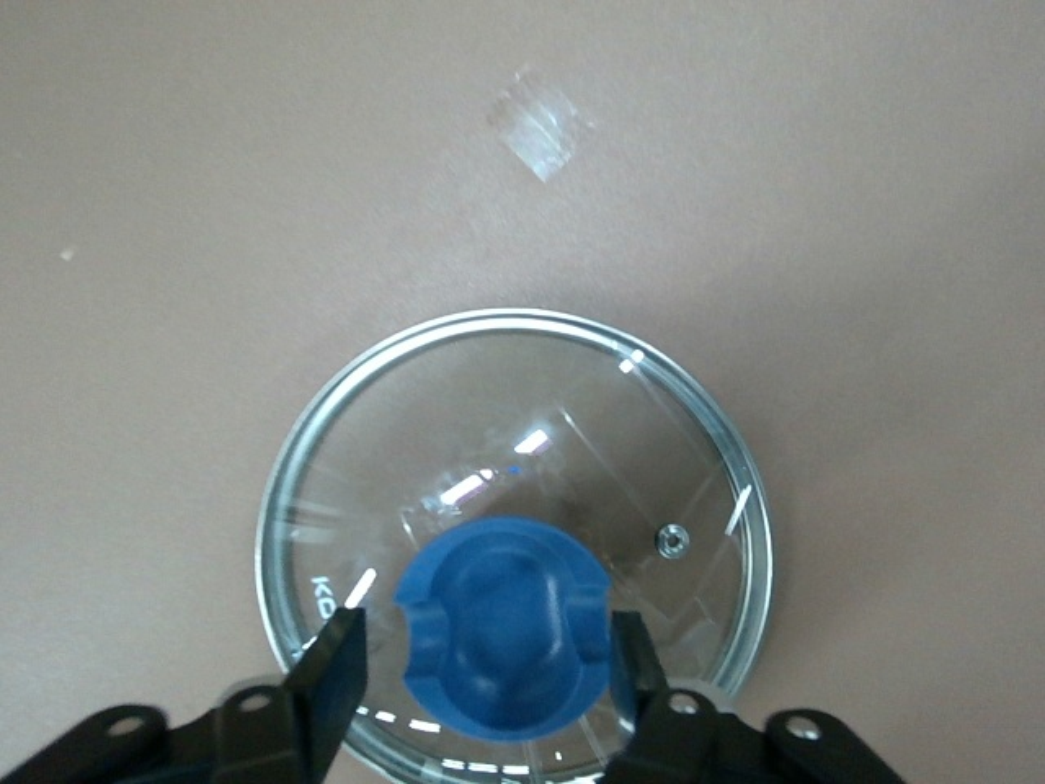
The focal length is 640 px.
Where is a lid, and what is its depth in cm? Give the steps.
Location: (484, 432)
Edges: (258, 545), (769, 545)
Apparent size = 769 - 258 = 511 px
Real size ≈ 16.9 cm
Depth = focal length × real size / apparent size = 640 × 16.9 / 511 = 21.2 cm
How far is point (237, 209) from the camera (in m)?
0.209
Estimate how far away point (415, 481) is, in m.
0.211
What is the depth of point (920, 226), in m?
0.202
